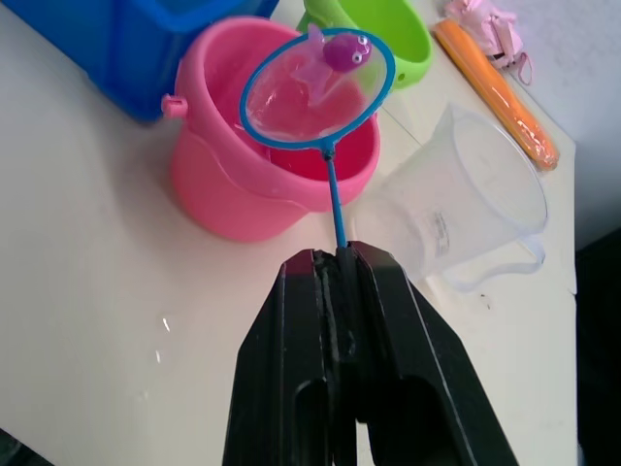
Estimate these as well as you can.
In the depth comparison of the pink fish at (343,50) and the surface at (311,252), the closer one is the surface at (311,252).
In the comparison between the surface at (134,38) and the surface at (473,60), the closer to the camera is the surface at (134,38).
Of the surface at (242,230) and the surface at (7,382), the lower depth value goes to the surface at (7,382).
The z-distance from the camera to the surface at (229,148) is 18 cm.
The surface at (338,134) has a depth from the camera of 18 cm.
